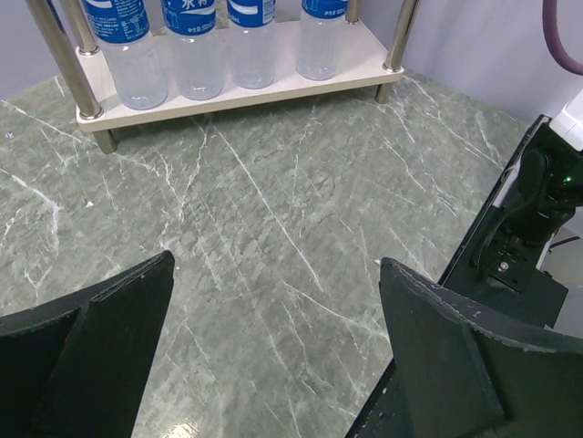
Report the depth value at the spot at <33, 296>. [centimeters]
roughly 39.5 centimeters
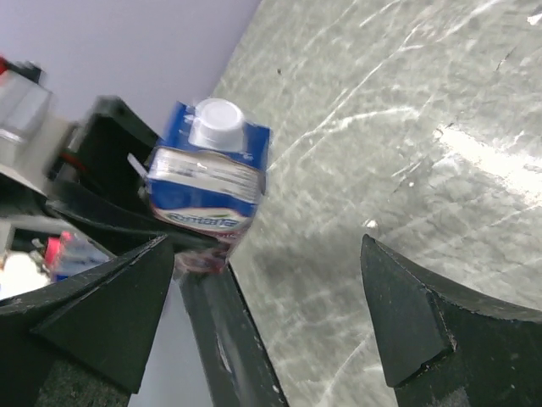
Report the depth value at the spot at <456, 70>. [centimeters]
roughly 30.2 centimeters
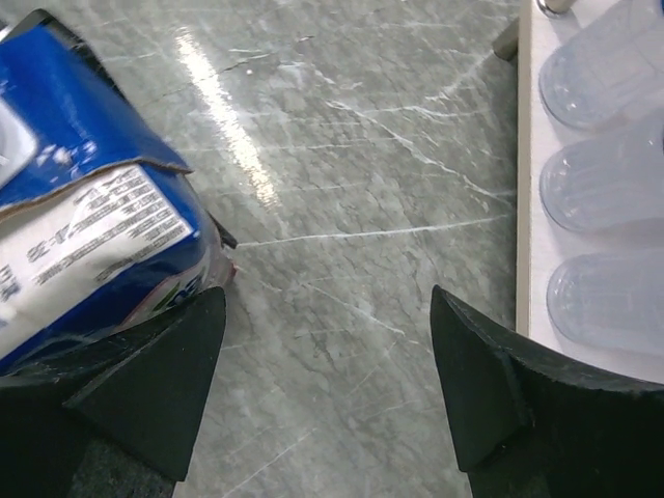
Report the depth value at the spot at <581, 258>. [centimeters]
roughly 28.7 centimeters
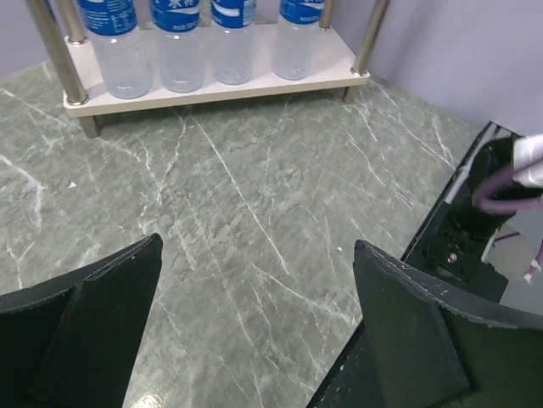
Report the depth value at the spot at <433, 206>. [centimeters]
roughly 52.1 centimeters
